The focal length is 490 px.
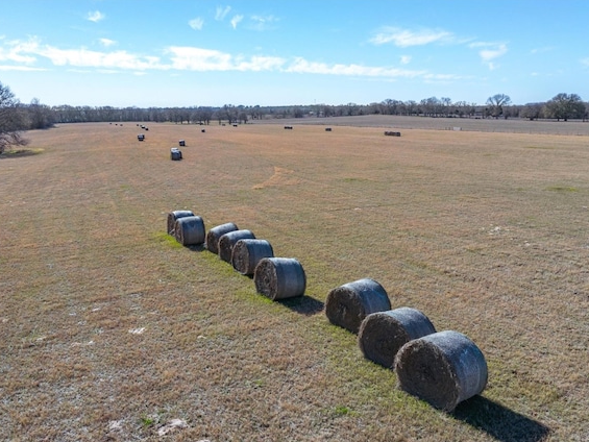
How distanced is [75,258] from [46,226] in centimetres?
530

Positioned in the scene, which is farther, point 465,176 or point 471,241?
point 465,176

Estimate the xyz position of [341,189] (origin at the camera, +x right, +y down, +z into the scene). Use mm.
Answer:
(2573, -1746, 26966)

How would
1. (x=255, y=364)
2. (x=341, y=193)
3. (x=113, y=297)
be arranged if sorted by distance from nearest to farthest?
(x=255, y=364) < (x=113, y=297) < (x=341, y=193)

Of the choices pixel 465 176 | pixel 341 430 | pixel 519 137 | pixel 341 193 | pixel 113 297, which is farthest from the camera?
pixel 519 137

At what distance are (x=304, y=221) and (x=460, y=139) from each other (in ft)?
189

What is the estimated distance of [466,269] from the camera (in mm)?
13122

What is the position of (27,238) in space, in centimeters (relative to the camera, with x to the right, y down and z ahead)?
(-926, 60, 1687)

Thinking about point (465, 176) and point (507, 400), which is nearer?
point (507, 400)

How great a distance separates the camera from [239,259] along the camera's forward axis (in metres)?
12.8

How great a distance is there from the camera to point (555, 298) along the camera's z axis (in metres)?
11.1

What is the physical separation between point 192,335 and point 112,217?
41.3 feet

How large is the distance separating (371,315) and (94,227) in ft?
44.1

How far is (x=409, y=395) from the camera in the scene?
7286 millimetres

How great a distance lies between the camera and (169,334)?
30.5ft

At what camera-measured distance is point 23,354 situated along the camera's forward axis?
8519mm

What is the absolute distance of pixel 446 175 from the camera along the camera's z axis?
3180cm

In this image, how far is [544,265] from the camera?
13439 mm

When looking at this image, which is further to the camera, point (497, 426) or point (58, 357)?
point (58, 357)

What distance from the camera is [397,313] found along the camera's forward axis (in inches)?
321

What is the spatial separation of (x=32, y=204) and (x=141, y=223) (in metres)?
8.08

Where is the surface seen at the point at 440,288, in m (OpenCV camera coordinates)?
(3.46, 1.60, 11.71)

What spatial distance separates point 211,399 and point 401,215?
1425 cm
